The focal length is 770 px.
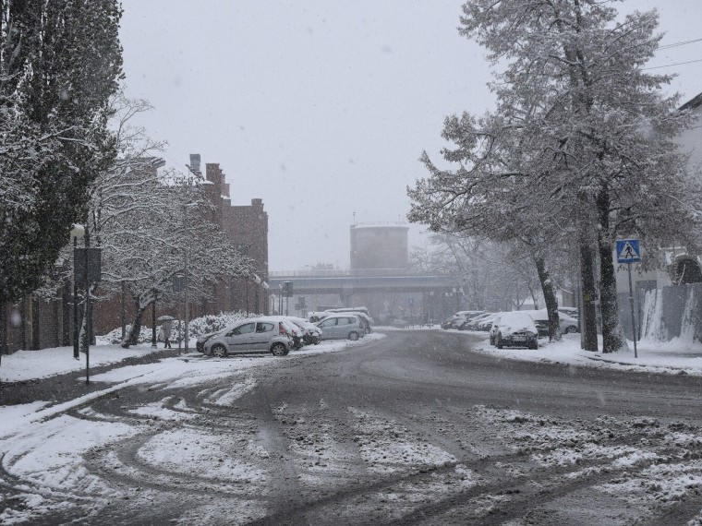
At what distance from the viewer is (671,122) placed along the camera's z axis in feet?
75.4

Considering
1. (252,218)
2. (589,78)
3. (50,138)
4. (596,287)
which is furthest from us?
(252,218)

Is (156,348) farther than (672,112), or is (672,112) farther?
(156,348)

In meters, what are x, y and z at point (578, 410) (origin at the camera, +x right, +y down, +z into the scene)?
(3.21, 2.08, 10.87)

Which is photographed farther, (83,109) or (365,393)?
(83,109)

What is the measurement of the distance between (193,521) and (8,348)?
73.7 feet

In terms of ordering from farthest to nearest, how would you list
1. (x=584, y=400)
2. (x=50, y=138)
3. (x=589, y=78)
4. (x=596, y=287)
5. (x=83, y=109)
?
1. (x=596, y=287)
2. (x=589, y=78)
3. (x=83, y=109)
4. (x=50, y=138)
5. (x=584, y=400)

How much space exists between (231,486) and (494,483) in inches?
85.3

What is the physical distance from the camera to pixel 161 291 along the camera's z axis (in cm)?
3199

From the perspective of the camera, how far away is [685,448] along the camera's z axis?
7653 millimetres

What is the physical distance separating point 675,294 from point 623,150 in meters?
7.00

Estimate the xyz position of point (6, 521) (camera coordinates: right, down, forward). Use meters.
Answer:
(-2.43, 1.83, 5.43)

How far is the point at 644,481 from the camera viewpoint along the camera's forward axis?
6242mm

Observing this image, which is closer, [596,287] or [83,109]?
[83,109]

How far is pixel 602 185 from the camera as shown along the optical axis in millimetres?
23459

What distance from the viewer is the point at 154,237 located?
95.7ft

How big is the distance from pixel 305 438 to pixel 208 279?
26.2 m

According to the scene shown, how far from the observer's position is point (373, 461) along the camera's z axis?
24.1ft

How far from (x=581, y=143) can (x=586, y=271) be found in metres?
5.45

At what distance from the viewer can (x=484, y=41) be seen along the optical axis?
25819 millimetres

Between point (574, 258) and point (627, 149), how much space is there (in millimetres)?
6926

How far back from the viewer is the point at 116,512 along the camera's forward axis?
5609 mm

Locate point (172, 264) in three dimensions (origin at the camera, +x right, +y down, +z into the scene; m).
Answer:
(-7.24, 0.06, 31.14)
